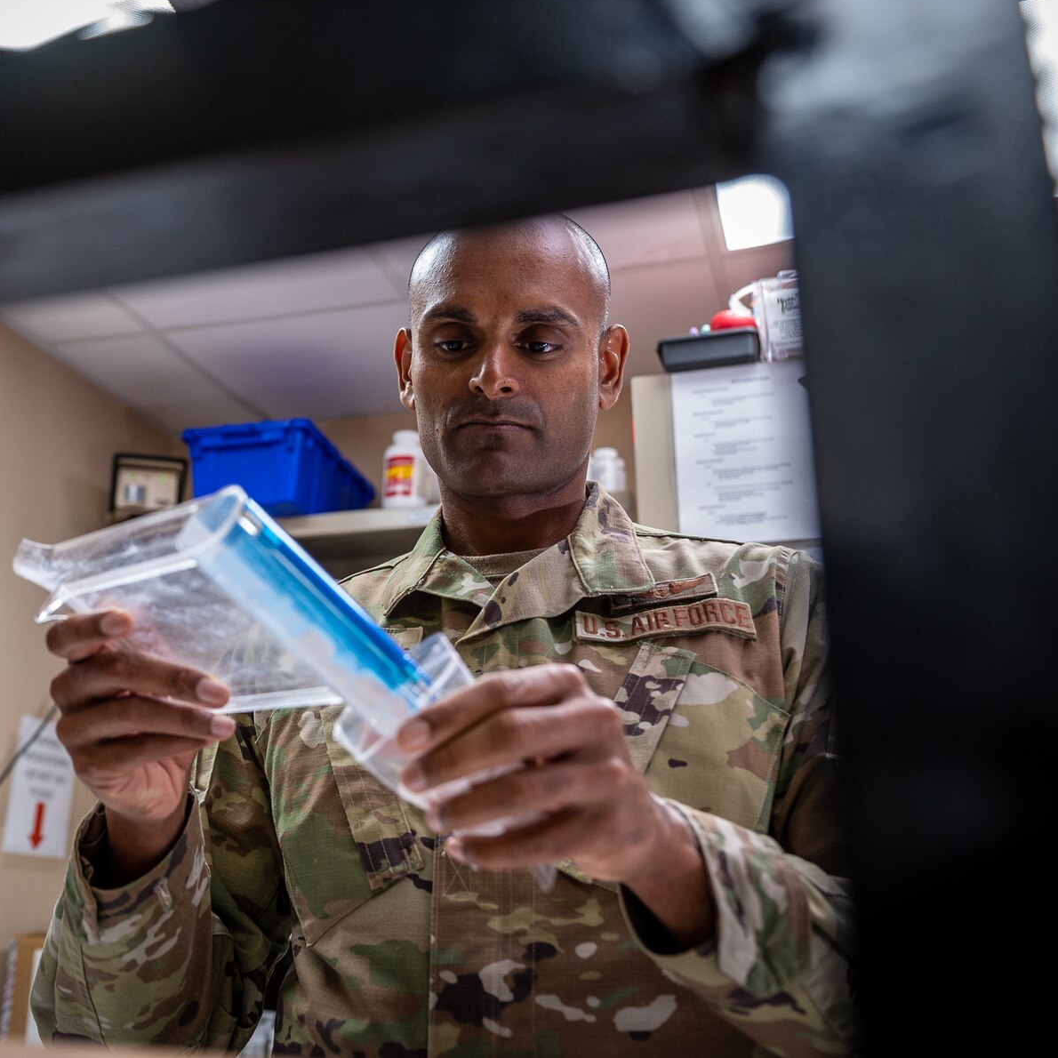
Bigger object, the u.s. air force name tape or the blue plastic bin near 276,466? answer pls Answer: the blue plastic bin
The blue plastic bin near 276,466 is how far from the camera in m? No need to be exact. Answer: ~2.2m
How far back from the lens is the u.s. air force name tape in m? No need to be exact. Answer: ~1.0m
